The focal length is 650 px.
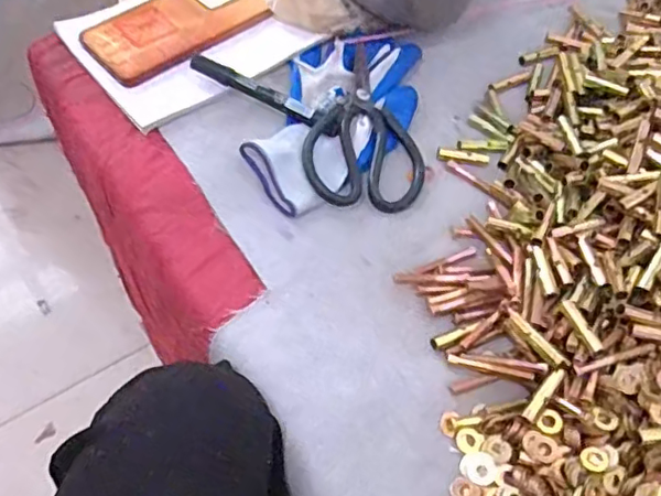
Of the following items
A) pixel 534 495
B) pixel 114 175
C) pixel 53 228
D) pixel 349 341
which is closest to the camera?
pixel 534 495

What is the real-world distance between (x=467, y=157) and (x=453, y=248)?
0.285 ft

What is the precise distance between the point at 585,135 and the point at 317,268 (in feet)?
0.835

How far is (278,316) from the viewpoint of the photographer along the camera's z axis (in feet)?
1.482

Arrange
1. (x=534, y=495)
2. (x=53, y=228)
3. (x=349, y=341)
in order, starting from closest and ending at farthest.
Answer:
(x=534, y=495) → (x=349, y=341) → (x=53, y=228)

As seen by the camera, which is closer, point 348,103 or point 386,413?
point 386,413

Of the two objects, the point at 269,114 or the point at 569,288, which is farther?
the point at 269,114

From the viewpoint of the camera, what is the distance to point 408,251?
1.613ft

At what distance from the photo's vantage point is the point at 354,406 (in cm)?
41.8

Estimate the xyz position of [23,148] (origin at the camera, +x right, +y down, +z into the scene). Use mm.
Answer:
(-494, -161, 1040)

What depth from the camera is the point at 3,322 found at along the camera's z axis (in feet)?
2.953

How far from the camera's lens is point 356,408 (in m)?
0.417

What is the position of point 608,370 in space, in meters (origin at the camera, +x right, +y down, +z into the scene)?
(0.185, 0.082, 0.430)

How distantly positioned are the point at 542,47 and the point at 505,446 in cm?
38.0

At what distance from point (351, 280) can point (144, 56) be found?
266 mm

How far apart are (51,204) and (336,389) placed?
0.734m

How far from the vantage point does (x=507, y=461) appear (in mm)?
413

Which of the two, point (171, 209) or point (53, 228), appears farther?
point (53, 228)

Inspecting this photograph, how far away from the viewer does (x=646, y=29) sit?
24.29 inches

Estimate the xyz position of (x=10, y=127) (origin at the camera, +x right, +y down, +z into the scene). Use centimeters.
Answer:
(-50.1, -18.9, 101.1)

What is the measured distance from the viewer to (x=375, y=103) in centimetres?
54.4

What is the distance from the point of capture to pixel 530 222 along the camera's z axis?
1.612 ft

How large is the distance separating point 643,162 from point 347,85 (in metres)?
0.244
